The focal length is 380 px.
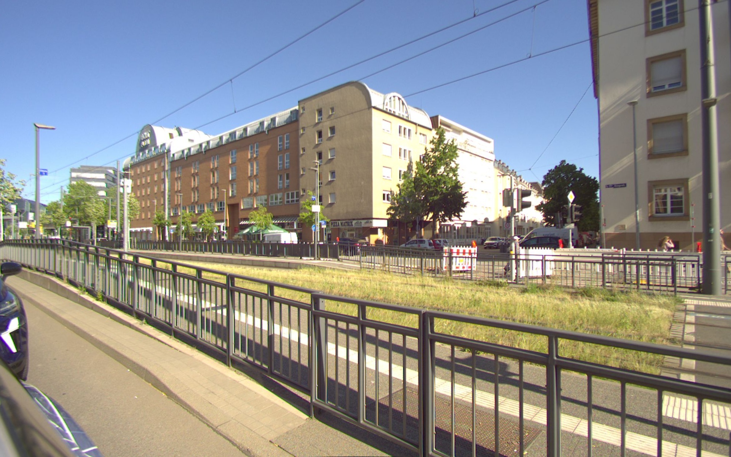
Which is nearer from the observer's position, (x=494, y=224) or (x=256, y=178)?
(x=256, y=178)

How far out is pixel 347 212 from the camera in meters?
45.4

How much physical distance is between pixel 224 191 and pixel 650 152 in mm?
60623

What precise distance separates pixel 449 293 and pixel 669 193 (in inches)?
661

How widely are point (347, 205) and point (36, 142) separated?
3421cm

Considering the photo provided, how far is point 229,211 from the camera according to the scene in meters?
66.0

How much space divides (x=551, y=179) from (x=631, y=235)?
36.0 meters

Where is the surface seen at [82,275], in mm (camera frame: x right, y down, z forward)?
(-5788, 977, 7926)

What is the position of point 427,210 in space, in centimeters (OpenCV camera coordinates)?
(770, -182, 4338)

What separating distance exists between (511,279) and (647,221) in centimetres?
1173

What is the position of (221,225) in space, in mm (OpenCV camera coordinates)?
(-24252, -297, 66599)

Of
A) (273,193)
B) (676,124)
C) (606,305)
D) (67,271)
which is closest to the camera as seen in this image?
(606,305)

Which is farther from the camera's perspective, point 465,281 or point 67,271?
point 465,281

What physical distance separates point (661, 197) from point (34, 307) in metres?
29.7

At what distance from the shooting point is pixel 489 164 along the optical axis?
2756 inches

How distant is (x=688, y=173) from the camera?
18676mm

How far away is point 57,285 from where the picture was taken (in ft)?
28.6

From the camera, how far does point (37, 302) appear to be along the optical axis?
800cm

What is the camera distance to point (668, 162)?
62.9 ft

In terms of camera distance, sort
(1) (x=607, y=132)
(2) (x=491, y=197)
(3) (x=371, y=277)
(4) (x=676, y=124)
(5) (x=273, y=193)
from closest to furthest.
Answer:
(3) (x=371, y=277) < (4) (x=676, y=124) < (1) (x=607, y=132) < (5) (x=273, y=193) < (2) (x=491, y=197)

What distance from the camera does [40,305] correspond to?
760 cm

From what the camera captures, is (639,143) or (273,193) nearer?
(639,143)

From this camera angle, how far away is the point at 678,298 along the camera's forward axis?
8.47 m
